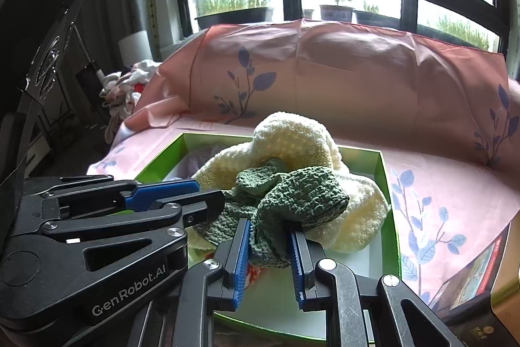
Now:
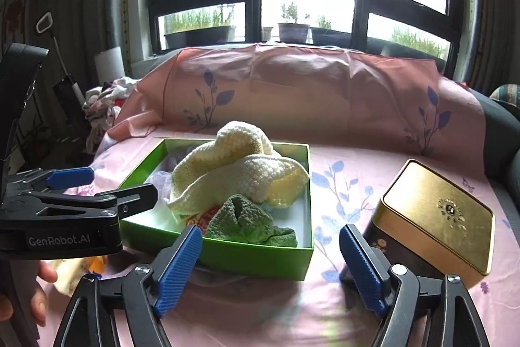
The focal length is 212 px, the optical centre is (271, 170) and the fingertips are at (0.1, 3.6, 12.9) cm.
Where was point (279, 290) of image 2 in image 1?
out of view
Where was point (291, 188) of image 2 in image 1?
[367, 224]
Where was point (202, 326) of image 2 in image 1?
out of view
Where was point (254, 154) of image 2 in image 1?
[318, 167]
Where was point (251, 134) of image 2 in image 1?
[312, 137]
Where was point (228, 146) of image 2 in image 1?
[274, 153]
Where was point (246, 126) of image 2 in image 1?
[302, 122]
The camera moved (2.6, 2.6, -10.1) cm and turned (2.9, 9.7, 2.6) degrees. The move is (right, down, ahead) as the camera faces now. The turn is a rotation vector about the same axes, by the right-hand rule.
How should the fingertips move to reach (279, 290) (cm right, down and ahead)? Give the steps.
Same point in image 1: out of view, so can't triangulate
Depth by eye ≈ 22.5 cm
Right of the camera ≈ 1.0 cm
Down from the camera ≈ 14.4 cm
From the fingertips = (right, down, depth) − fingertips = (1.0, 14.4, 22.5) − (0.1, 3.6, 12.9) = (0.9, 10.8, 9.6) cm
If I closed now, would that point be between the fingertips? no
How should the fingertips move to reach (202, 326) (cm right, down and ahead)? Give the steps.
Same point in image 1: out of view, so can't triangulate
Depth by eye ≈ 18.2 cm
Right of the camera ≈ -7.8 cm
Down from the camera ≈ 17.7 cm
From the fingertips = (right, down, depth) − fingertips = (-7.8, 17.7, 18.2) − (0.1, 3.6, 12.9) = (-7.9, 14.1, 5.3) cm
If I closed now, would that point be between the fingertips? no
